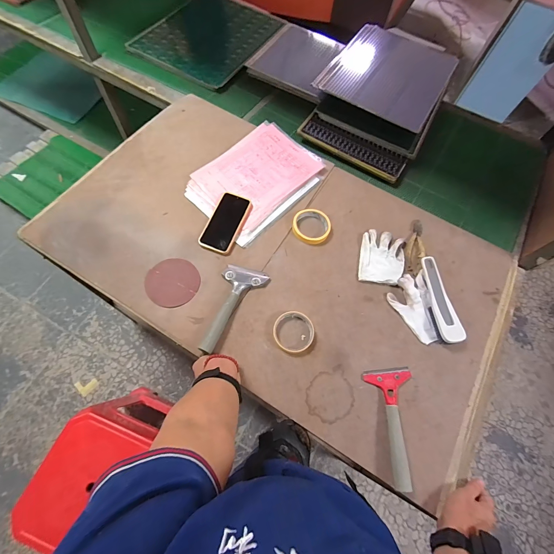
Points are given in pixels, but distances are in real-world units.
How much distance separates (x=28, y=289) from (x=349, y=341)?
1619mm

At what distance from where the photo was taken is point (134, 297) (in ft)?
2.109

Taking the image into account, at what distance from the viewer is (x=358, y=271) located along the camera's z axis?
68.8 cm

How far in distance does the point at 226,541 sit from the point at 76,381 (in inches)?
55.49

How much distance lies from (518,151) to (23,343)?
2.183 metres

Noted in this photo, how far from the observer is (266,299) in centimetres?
66.4

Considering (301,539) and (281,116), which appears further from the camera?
(281,116)

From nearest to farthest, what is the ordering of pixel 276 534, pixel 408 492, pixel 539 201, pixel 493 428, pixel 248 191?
pixel 276 534 < pixel 408 492 < pixel 248 191 < pixel 539 201 < pixel 493 428

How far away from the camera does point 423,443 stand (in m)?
0.557

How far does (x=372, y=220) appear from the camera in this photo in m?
0.760

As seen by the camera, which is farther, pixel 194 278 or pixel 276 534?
pixel 194 278

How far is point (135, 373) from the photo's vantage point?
1.307 metres

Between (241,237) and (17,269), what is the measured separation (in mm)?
1424

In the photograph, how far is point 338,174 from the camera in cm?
81.7

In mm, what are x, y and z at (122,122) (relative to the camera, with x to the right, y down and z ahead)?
(-670, -672, 1255)

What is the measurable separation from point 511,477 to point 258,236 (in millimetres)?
1509

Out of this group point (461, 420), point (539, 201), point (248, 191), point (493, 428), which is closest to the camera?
point (461, 420)

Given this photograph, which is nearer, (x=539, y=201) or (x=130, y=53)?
(x=539, y=201)

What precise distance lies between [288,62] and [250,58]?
0.140 metres

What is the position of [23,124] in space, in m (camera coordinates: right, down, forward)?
(-1.705, -1.029, 1.941)

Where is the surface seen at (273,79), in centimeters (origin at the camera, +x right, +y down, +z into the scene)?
(-1.3, -70.9, 103.5)

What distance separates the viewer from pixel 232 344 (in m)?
0.617

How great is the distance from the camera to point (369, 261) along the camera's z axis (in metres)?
0.704
